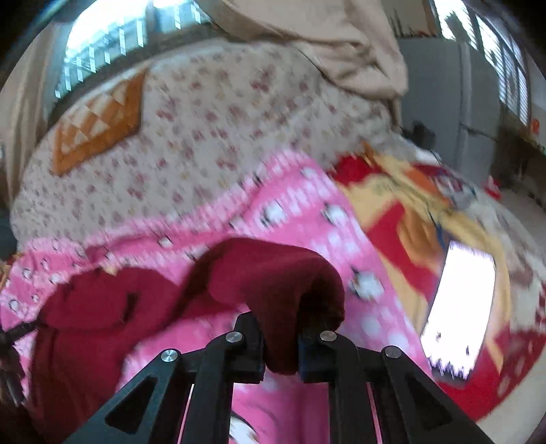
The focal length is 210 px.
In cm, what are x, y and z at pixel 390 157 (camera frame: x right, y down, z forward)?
(28.9, -21.3, 43.9)

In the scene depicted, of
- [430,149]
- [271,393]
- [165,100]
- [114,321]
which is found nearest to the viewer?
[271,393]

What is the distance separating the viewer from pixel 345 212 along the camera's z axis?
317 mm

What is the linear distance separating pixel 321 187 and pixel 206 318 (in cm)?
30.1

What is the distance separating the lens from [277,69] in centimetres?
42.6

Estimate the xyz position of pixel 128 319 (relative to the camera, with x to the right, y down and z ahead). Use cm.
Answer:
(-23.5, 12.3, 26.1)

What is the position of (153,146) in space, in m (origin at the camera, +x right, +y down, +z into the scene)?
(-0.322, -0.254, 0.447)

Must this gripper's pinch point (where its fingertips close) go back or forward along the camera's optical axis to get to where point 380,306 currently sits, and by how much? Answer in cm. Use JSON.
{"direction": "forward", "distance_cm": 7.0}

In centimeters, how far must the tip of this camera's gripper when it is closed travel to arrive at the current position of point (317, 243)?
19.8

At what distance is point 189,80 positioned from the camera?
40.3 cm

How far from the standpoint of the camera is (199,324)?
26.5 cm

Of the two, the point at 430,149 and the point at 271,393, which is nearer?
the point at 271,393

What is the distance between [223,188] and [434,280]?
46.3cm

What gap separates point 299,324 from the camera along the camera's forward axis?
0.085 m

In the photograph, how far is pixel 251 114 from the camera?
0.479m

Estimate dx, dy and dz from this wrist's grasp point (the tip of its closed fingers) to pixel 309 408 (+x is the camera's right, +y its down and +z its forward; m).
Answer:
(0.031, 0.115, 0.017)

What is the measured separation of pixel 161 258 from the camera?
42.4 centimetres

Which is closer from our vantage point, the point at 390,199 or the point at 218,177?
the point at 390,199

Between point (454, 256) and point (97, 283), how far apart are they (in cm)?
67.3

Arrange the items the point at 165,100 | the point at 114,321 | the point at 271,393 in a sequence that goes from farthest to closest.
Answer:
the point at 165,100, the point at 114,321, the point at 271,393

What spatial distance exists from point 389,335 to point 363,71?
26.32 inches

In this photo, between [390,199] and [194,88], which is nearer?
[390,199]

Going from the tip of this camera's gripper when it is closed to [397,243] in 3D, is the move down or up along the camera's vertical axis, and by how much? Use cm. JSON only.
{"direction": "up", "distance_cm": 3.5}

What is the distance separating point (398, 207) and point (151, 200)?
54.6 cm

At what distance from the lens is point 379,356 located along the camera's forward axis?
66mm

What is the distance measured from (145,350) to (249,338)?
0.260 m

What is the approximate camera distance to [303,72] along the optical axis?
441 mm
